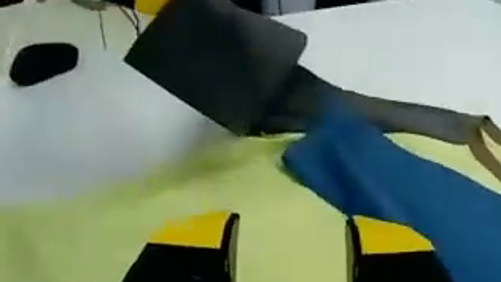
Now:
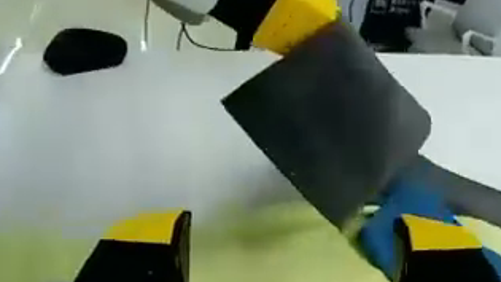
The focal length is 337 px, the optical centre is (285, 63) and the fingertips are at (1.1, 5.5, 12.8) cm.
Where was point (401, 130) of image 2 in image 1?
[264, 47]
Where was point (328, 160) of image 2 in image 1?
[221, 87]
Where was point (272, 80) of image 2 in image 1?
[162, 37]
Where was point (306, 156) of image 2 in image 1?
[208, 92]
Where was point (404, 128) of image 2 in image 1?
[266, 45]
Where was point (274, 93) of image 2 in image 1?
[166, 47]
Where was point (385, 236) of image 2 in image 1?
[311, 159]
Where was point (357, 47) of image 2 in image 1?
out of view
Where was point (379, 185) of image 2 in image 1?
[264, 100]
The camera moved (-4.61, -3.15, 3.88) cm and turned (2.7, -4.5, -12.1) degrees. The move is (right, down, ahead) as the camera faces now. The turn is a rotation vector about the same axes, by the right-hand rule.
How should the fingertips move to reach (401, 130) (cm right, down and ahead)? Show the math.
Match in image 1: (264, 47)
Lens distortion: small
With the camera's turn undone = (264, 47) rotated by (-2.7, 4.5, 12.1) degrees = (292, 62)
Shift in x = 292 - 401 = -109 px
Pixels from centre = 292 - 285 = 7 px
Depth = (focal length * move right - pixels from centre * move ahead) / shift = (337 * (-4.61) - 7 * 3.88) / (-109) = (-1553.57 - 27.16) / (-109) = -1580.73 / (-109) = 14.5 cm
Right of the camera ≈ 5.3 cm
Down from the camera ≈ 3.1 cm
From the fingertips = (right, down, depth) - fingertips = (5.3, 3.1, 14.5) - (1.1, 5.5, 12.8) = (4.2, -2.4, 1.7) cm
Would the fingertips close on that exact spot? no
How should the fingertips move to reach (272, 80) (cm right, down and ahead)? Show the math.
Match in image 1: (162, 37)
Lens distortion: too large to triangulate
Estimated depth ≈ 13.3 cm
Right of the camera = (x - centre x) * depth / focal length = (272 - 285) * 13.3 / 337 = -0.5 cm
Down from the camera = (y - centre y) * depth / focal length = (80 - 63) * 13.3 / 337 = 0.7 cm
From the fingertips = (right, down, depth) - fingertips = (-0.5, 0.7, 13.3) - (1.1, 5.5, 12.8) = (-1.6, -4.8, 0.5) cm
Would the fingertips close on that exact spot? no
